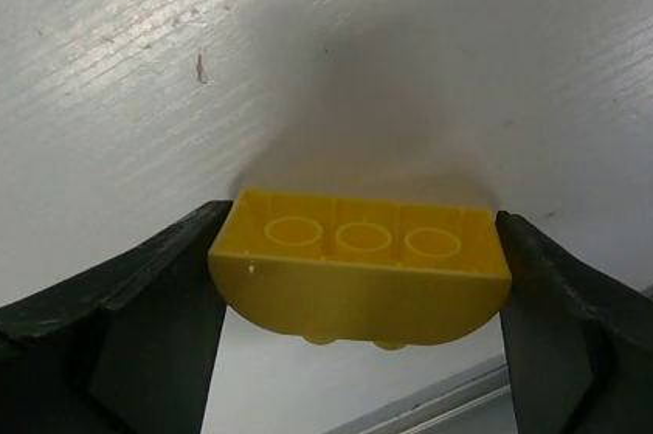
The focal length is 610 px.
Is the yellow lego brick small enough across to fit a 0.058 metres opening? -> yes
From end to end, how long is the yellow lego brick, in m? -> 0.060 metres
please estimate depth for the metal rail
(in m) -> 0.194 metres
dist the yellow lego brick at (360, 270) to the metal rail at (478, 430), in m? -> 0.106 metres
